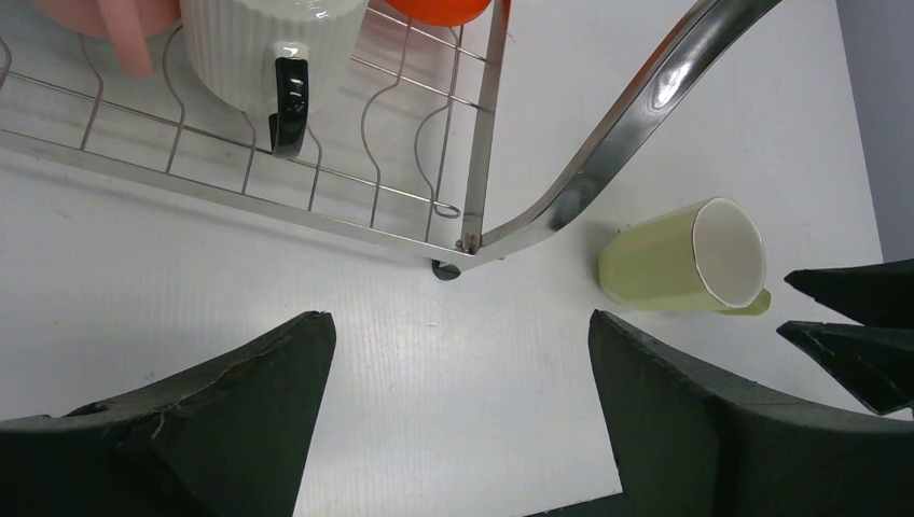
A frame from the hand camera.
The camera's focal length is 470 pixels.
If the pink mug @ (122, 21) gets towed away from the middle of the image, which side goes last, left or right?
=> Right
Suppose the pink mug @ (122, 21) and a cup placed at the exact middle of the image trade positions. Which way does the pink mug @ (122, 21) travel, right or left?
=> Right
